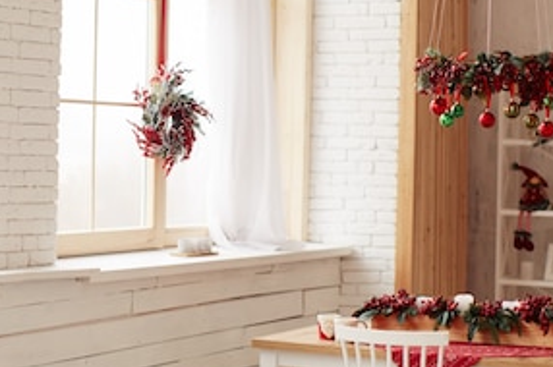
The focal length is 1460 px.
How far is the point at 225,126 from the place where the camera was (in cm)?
796

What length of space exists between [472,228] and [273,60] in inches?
74.1

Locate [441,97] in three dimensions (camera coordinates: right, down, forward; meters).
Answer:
(0.71, -0.37, 6.40)

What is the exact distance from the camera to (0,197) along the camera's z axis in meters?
6.13

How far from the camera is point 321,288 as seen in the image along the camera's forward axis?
858 cm

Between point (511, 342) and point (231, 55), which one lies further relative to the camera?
point (231, 55)

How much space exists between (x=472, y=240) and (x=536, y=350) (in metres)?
3.40

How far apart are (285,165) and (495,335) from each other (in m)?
2.76

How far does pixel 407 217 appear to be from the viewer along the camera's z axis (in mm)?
8773

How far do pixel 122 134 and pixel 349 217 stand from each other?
191 cm

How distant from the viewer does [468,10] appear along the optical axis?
967 cm

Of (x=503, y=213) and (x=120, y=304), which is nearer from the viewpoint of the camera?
(x=120, y=304)

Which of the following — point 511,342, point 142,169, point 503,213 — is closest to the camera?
point 511,342

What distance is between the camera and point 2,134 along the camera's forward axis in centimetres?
615

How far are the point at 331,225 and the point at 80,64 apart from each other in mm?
2317

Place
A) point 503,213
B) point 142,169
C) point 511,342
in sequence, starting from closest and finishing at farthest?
point 511,342, point 142,169, point 503,213

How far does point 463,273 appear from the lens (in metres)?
9.46

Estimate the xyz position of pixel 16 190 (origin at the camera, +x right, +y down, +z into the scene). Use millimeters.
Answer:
(-1116, 29, 6230)

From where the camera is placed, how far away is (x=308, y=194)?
897cm

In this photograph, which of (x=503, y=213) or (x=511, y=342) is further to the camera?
(x=503, y=213)

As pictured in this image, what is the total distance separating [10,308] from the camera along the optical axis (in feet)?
19.8

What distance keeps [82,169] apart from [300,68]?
2.09 meters

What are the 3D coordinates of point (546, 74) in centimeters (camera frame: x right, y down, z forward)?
(113, -46, 627)
